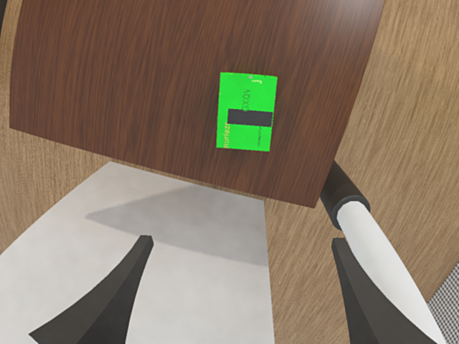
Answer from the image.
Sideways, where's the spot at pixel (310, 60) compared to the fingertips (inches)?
Around 3.7 in right.
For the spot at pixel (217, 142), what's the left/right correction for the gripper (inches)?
Approximately 2.2 in left.
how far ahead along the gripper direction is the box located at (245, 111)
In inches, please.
The box located at (245, 111) is 10.7 in ahead.
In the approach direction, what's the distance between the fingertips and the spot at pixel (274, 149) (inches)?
14.3 in more.
